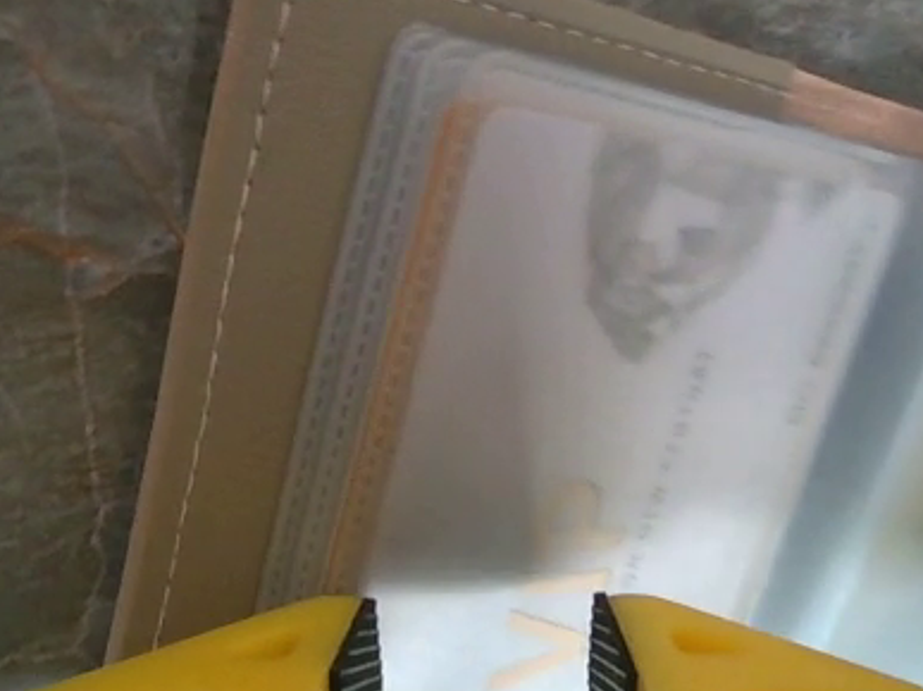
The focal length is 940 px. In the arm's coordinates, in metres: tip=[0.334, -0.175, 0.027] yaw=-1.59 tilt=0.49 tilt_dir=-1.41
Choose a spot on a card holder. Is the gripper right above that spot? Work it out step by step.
Card holder: at (232, 265)
Going straight down, the gripper lands at: (454, 600)
Offset right in the picture ~ -0.018 m
Offset up in the picture ~ 0.038 m
Picture right, in the arm's axes = (cos(yaw), sin(yaw)) = (cos(-1.59), sin(-1.59)) = (-0.019, -1.000)
Picture up, in the arm's axes = (-sin(yaw), cos(yaw)) = (1.000, -0.019)
Move = offset right * picture right + offset up * picture up = -0.018 * (-0.019, -1.000) + 0.038 * (1.000, -0.019) = (0.038, 0.017) m
New position = tip + move = (0.334, -0.175) + (0.038, 0.017) = (0.372, -0.158) m
Length of the move = sqrt(0.038**2 + 0.017**2) = 0.042 m
Lined up (within 0.02 m)? 0.042 >= 0.02, so no
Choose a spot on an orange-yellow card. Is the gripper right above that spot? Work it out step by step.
Orange-yellow card: at (442, 337)
Going straight down, the gripper lands at: (454, 600)
Offset right in the picture ~ 0.000 m
Offset up in the picture ~ 0.029 m
Picture right, in the arm's axes = (cos(yaw), sin(yaw)) = (cos(-1.59), sin(-1.59)) = (-0.019, -1.000)
Picture up, in the arm's axes = (-sin(yaw), cos(yaw)) = (1.000, -0.019)
Move = offset right * picture right + offset up * picture up = 0.000 * (-0.019, -1.000) + 0.029 * (1.000, -0.019) = (0.029, -0.001) m
New position = tip + move = (0.334, -0.175) + (0.029, -0.001) = (0.363, -0.176) m
Length of the move = sqrt(0.029**2 + (-0.001)**2) = 0.029 m
Lined up (within 0.02 m)? 0.029 >= 0.02, so no
